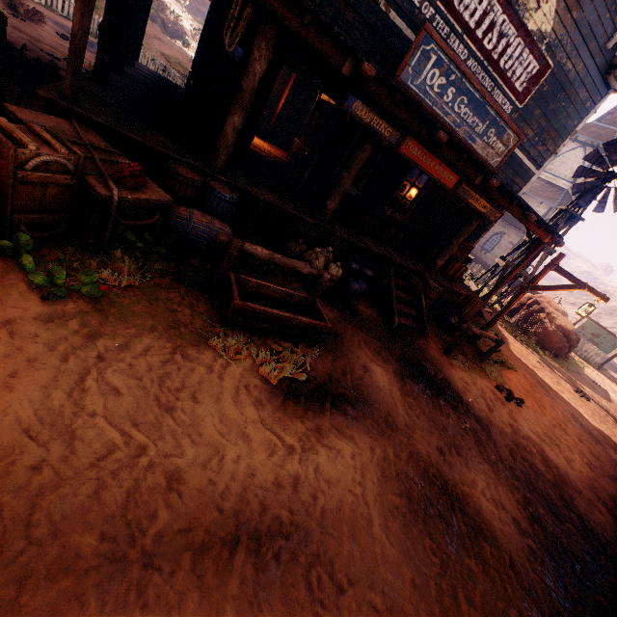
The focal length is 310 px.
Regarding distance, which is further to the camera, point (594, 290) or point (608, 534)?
point (594, 290)

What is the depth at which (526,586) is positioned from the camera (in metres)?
3.38

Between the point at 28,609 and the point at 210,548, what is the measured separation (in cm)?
97

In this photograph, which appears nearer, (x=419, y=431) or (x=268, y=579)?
(x=268, y=579)

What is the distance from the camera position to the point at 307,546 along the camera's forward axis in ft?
8.31

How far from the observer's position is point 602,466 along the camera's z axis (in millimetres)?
7336

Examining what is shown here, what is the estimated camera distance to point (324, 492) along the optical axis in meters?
2.97

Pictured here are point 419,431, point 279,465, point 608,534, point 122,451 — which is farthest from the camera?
point 608,534

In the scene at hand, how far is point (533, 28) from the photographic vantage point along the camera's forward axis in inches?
289

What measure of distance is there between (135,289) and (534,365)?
13474 millimetres

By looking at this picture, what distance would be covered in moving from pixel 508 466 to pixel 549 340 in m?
12.7

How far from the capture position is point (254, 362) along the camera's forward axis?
12.6 ft

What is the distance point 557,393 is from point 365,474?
10.4m

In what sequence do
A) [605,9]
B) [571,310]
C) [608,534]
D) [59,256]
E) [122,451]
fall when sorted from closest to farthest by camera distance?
[122,451] < [59,256] < [608,534] < [605,9] < [571,310]

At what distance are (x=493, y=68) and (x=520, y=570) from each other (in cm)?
1007

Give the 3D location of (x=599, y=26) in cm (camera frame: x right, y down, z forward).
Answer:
(727, -706, 772)

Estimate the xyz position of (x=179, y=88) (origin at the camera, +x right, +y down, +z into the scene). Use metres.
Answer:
(-4.90, -8.39, 11.75)

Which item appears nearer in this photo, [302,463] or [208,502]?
[208,502]

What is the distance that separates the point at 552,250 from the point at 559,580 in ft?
45.8

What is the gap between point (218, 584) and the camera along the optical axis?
205 cm

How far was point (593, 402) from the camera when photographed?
12.1 meters

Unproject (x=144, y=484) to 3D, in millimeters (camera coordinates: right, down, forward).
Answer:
(-1199, 1283, 2250)

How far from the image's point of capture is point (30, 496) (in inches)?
75.3
